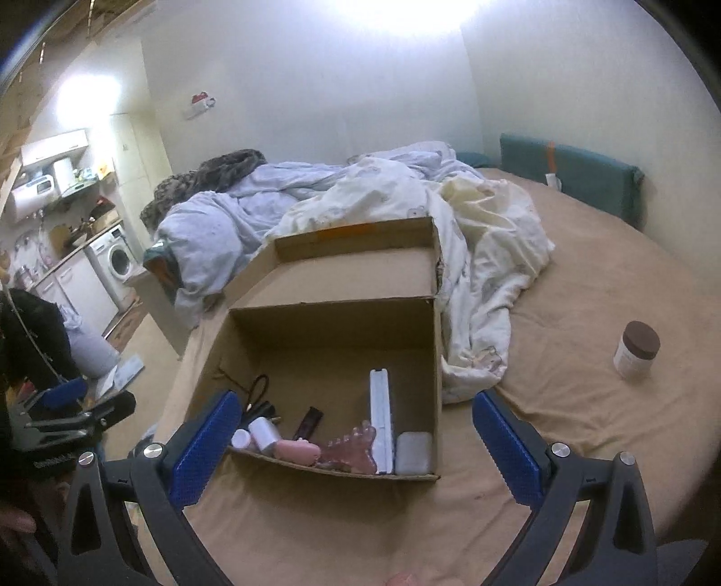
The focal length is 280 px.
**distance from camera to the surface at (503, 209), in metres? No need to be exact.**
Depth: 0.48 metres.

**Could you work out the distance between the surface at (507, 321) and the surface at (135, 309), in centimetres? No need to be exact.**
About 290 centimetres.

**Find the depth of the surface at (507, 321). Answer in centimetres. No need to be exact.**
Around 38 centimetres.

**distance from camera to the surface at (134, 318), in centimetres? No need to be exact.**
I'd say 189 centimetres.

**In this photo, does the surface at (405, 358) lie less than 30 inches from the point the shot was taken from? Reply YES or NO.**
YES.

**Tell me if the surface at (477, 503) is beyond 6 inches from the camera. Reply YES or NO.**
YES.

